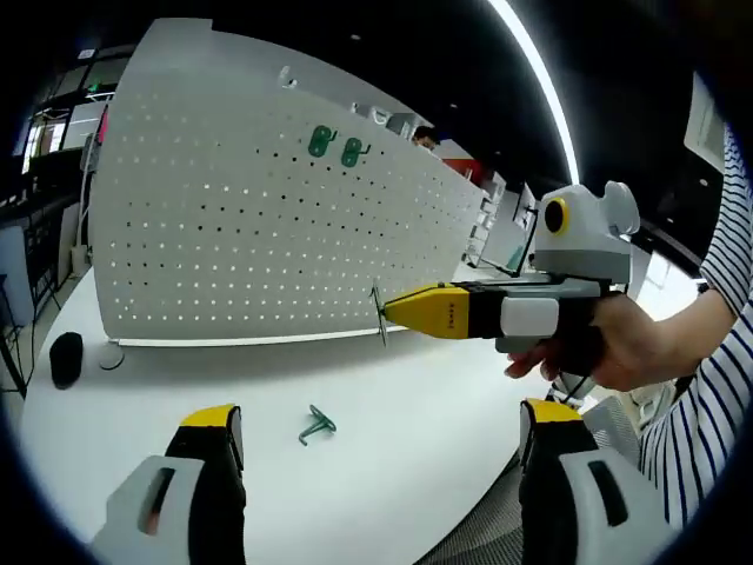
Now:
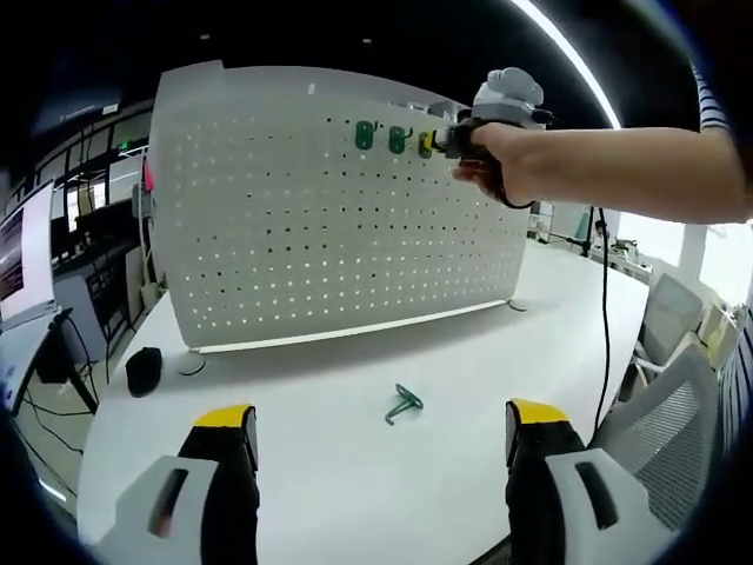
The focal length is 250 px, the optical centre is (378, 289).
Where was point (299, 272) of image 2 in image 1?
[224, 274]
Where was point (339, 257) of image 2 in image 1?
[266, 264]
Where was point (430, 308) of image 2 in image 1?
[349, 325]
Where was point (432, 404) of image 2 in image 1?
[345, 427]
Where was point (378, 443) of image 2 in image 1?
[292, 462]
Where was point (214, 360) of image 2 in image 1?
[133, 355]
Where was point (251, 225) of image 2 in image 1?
[183, 217]
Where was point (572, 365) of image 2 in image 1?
[486, 397]
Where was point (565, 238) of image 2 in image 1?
[495, 266]
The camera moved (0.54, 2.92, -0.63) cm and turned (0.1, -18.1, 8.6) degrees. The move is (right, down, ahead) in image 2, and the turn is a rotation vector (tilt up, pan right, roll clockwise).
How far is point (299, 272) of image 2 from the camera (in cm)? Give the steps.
In image 1: (224, 274)
Lens distortion: too large to triangulate
Depth by eye ≈ 34.3 cm
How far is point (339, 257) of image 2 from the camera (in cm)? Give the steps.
In image 1: (266, 264)
Lens distortion: too large to triangulate
Depth by eye ≈ 35.9 cm
